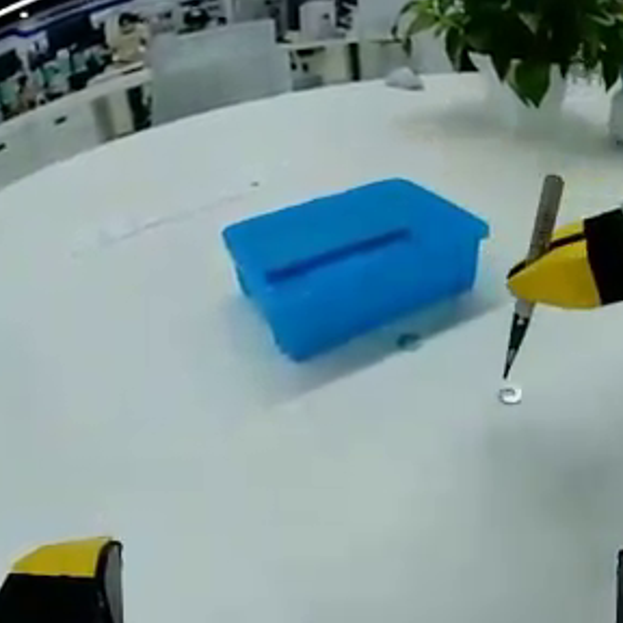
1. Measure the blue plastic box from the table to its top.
Its top is 5.2 cm up.
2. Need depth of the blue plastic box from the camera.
It's roughly 36.9 cm from the lens.
